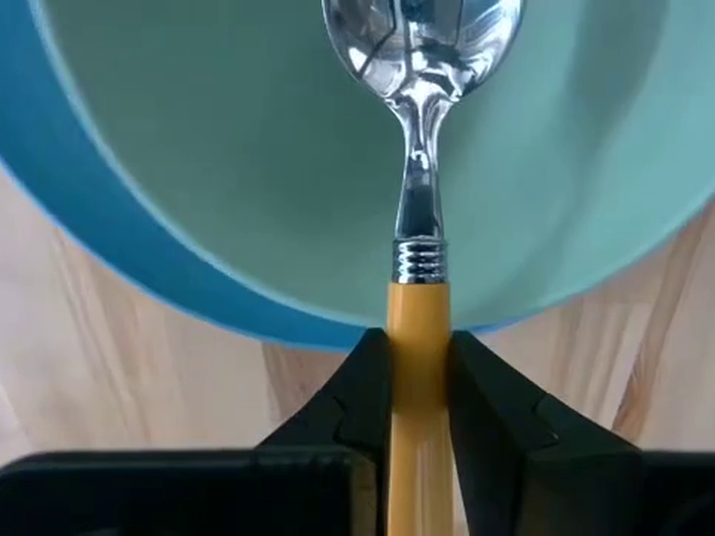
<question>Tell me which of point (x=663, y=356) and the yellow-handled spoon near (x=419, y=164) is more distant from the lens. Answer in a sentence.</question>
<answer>Ranking point (x=663, y=356) and the yellow-handled spoon near (x=419, y=164) by depth, the farther comes out as point (x=663, y=356).</answer>
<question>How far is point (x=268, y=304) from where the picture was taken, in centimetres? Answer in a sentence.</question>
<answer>From the viewpoint of this photo, point (x=268, y=304) is 19.0 centimetres away.</answer>
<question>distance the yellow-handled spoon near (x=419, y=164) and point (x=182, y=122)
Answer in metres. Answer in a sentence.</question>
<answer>The segment joining the yellow-handled spoon near (x=419, y=164) and point (x=182, y=122) has a length of 0.057 metres.</answer>
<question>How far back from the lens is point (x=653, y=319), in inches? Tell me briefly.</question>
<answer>In camera coordinates, point (x=653, y=319) has a depth of 8.2 inches.</answer>
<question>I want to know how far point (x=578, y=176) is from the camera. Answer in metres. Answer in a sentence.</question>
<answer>From the viewpoint of this photo, point (x=578, y=176) is 0.124 metres away.</answer>
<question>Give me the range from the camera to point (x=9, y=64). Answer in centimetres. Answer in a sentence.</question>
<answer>From the viewpoint of this photo, point (x=9, y=64) is 15.8 centimetres away.</answer>
